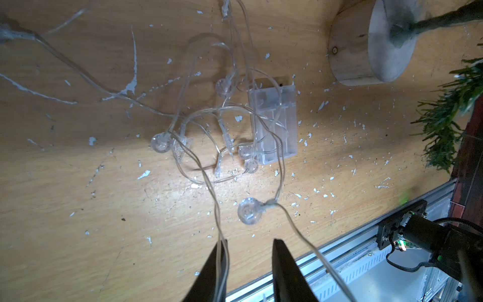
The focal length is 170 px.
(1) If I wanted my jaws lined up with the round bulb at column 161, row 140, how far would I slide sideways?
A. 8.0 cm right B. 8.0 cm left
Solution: B
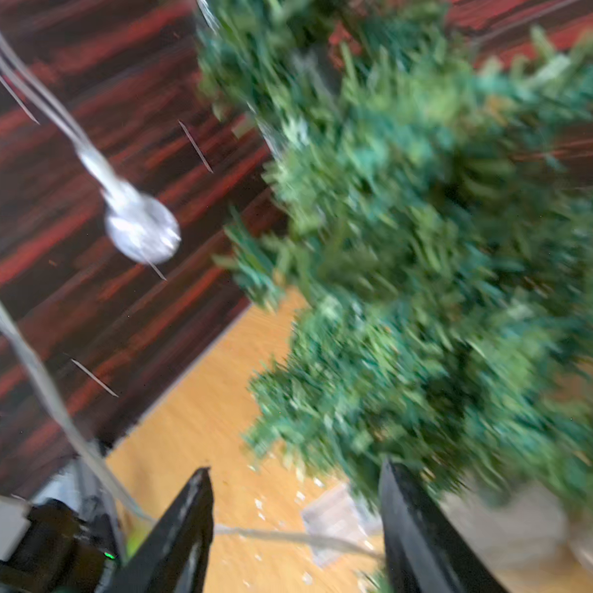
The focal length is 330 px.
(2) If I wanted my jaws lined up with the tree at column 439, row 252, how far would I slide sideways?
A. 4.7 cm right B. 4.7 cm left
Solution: A
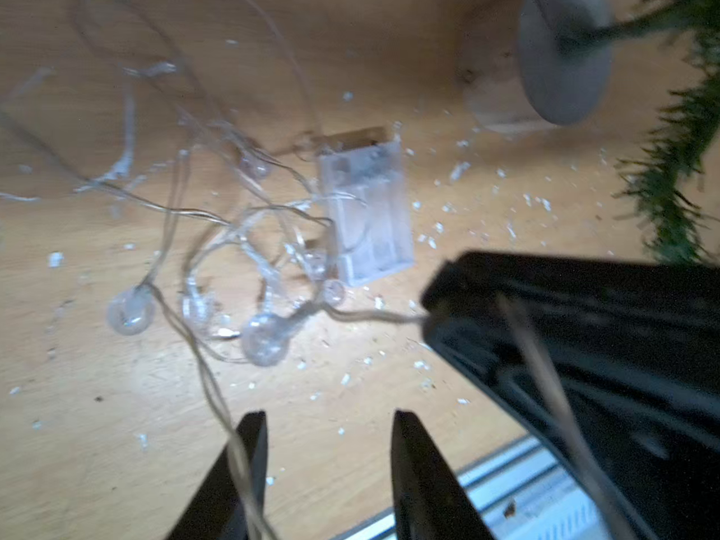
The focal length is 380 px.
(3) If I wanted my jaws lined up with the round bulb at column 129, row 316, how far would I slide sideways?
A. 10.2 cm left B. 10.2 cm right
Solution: A
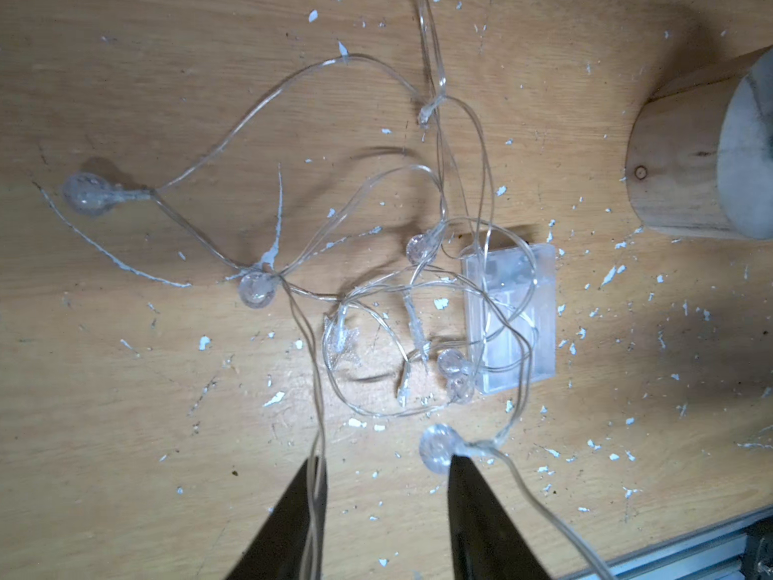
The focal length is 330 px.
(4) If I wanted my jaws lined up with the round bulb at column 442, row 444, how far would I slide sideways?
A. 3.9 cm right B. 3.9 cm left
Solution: A
